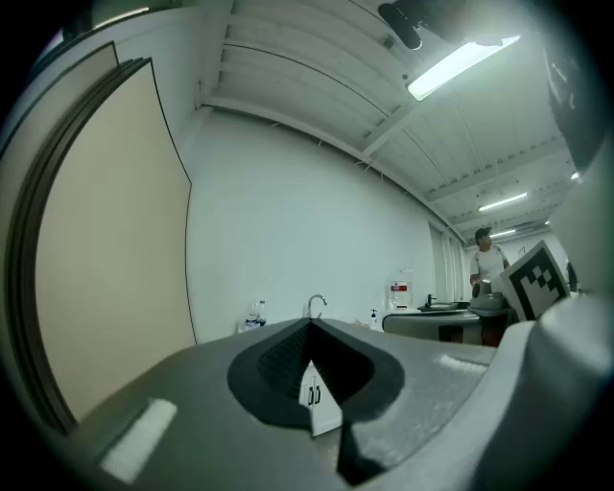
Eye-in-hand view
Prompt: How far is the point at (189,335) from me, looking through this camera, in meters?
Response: I'd say 0.657m.

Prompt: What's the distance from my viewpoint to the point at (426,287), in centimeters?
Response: The point at (426,287) sits about 210.5cm away.

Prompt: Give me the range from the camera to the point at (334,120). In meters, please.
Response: It's roughly 1.411m from the lens.

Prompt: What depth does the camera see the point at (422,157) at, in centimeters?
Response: It's 172.9cm away.

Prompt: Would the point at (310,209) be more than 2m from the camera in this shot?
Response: no

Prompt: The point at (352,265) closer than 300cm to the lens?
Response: yes

